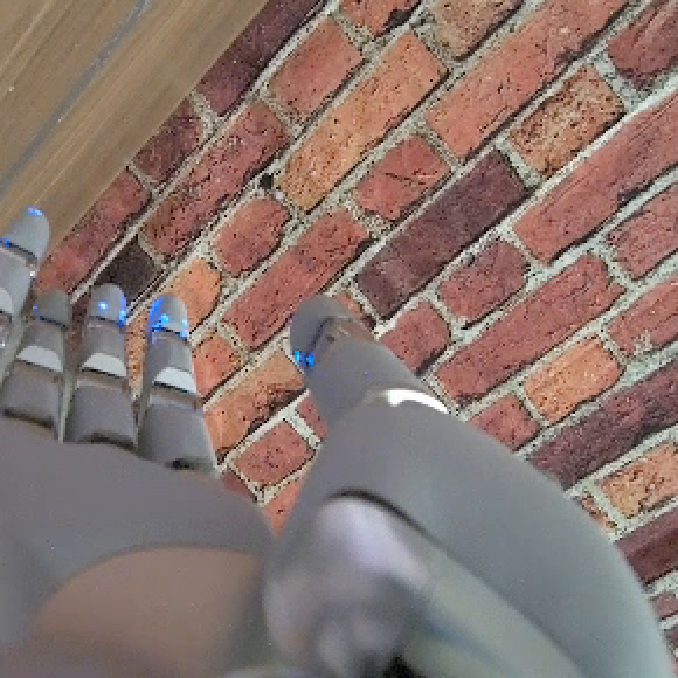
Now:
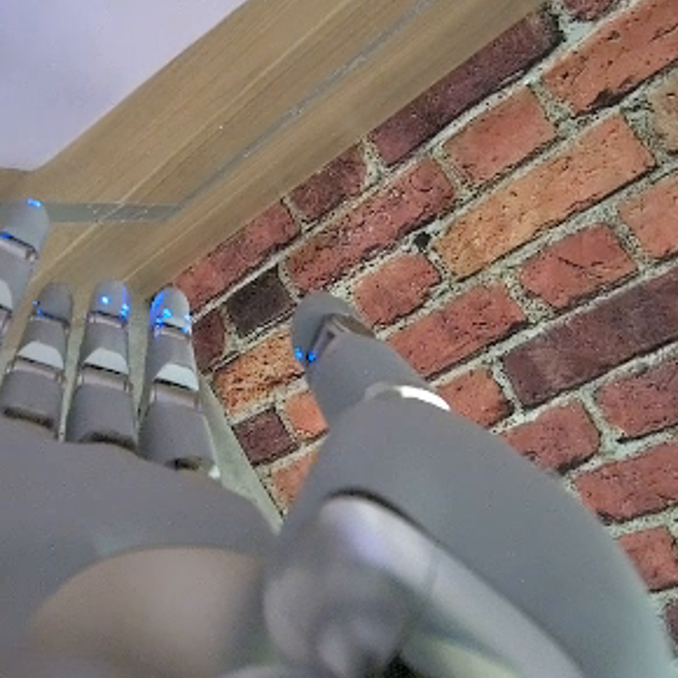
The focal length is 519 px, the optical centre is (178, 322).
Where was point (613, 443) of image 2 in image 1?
[460, 330]
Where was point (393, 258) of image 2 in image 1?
[244, 205]
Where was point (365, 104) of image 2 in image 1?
[180, 51]
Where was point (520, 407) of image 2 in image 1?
[379, 319]
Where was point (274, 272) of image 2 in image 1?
[135, 243]
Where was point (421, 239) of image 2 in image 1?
[266, 181]
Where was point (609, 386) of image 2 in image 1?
[447, 281]
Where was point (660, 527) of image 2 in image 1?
[509, 394]
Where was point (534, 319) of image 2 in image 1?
[376, 235]
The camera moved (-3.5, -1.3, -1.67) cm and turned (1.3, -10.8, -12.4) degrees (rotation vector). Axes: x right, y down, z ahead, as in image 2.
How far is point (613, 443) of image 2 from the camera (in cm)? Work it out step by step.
Same point in image 1: (460, 330)
Lens distortion: small, but non-square pixels can throw off triangulation
Estimated depth ≈ 51.9 cm
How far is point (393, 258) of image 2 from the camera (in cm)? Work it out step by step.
Same point in image 1: (244, 205)
Lens distortion: small, but non-square pixels can throw off triangulation
Estimated depth ≈ 57.9 cm
